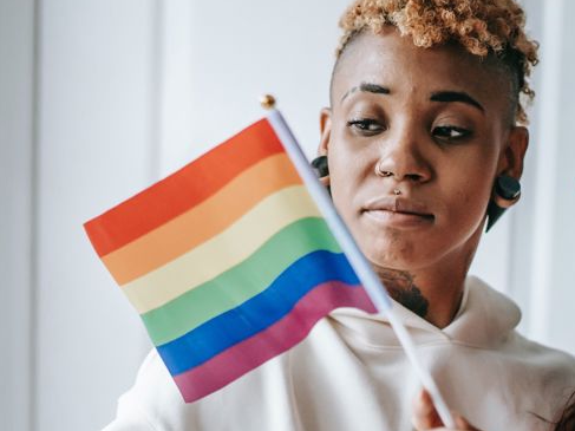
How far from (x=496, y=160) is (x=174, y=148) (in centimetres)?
53

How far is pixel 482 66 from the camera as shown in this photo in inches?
45.6

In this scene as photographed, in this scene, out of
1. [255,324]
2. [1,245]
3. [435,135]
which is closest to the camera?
[255,324]

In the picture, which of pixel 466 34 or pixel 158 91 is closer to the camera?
pixel 466 34

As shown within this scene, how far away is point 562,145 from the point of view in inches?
62.1

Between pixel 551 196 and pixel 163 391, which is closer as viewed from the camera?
pixel 163 391

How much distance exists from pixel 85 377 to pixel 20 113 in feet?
1.27

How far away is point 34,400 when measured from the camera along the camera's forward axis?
157 cm

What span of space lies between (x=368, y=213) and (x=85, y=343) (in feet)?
1.96

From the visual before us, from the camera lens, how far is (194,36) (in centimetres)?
153

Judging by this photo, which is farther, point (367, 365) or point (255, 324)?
point (367, 365)

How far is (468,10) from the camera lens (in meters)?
1.14

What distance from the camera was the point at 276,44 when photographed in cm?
154

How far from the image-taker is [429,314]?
1.23 m

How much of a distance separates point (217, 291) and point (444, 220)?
11.7 inches

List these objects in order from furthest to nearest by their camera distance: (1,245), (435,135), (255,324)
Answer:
(1,245) → (435,135) → (255,324)

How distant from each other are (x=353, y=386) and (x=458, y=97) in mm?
322

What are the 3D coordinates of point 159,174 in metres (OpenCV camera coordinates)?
(-0.18, -0.06, 1.55)

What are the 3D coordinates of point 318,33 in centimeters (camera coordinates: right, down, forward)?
(4, -26, 154)

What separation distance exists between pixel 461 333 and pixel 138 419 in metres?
0.37

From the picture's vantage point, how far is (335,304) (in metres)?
0.98

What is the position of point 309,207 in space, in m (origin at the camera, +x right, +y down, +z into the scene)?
(0.02, -0.01, 0.94)

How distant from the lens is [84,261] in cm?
155
